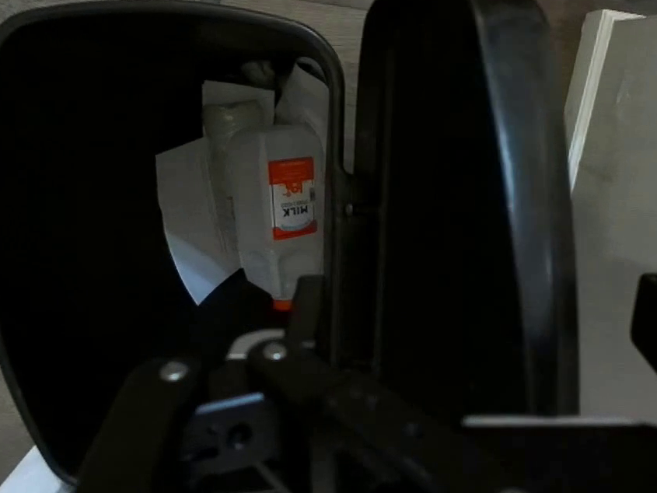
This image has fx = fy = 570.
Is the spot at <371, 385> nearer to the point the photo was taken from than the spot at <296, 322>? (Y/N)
Y
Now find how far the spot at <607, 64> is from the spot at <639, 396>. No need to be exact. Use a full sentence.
The straight-line distance between the spot at <639, 396> and the spot at <607, 64> is 45 cm.
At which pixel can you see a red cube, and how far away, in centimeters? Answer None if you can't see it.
None
